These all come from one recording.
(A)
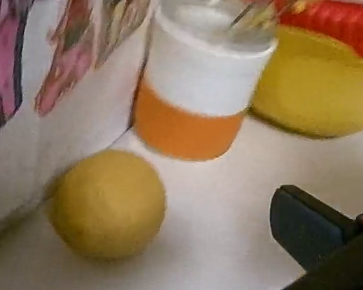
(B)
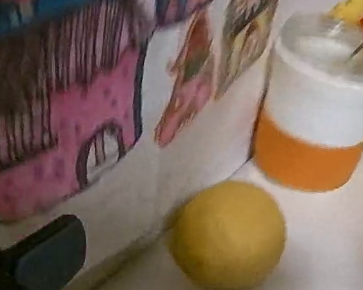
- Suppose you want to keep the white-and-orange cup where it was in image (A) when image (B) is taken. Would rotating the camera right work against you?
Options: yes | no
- no
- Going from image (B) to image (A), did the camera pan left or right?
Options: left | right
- right
